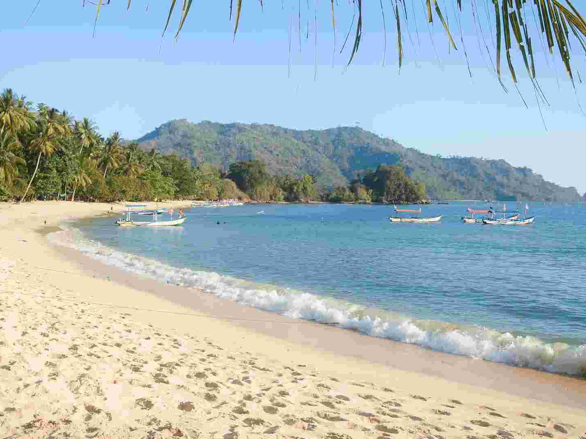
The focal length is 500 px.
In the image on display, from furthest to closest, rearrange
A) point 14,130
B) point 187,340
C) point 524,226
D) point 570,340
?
point 524,226 > point 14,130 > point 570,340 > point 187,340

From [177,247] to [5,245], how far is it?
10030mm

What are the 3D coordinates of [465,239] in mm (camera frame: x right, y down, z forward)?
(13507, 1559, 40455)

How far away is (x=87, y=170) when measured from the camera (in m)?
72.1

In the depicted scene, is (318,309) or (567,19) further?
(318,309)

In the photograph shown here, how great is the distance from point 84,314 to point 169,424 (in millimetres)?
4948

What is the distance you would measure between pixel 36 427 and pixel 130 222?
42659 mm

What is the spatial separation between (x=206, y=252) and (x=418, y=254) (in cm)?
1167

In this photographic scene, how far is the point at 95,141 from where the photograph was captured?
7649cm

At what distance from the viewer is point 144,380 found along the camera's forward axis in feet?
16.3

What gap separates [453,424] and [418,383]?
6.71ft

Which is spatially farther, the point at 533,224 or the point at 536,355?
the point at 533,224

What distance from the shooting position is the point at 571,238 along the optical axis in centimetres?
4256

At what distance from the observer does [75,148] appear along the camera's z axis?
6533cm

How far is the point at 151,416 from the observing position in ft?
13.4

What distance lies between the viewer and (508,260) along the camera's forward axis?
2625cm

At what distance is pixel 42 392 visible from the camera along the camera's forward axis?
424cm

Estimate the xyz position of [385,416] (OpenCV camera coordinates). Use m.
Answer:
(0.88, 1.88, 4.83)

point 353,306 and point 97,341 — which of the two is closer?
point 97,341

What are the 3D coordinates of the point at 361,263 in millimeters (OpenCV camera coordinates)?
(3123, 2016, 23257)

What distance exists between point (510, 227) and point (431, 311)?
168 ft

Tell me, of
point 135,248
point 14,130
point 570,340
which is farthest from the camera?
point 14,130

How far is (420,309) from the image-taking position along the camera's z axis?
1305cm
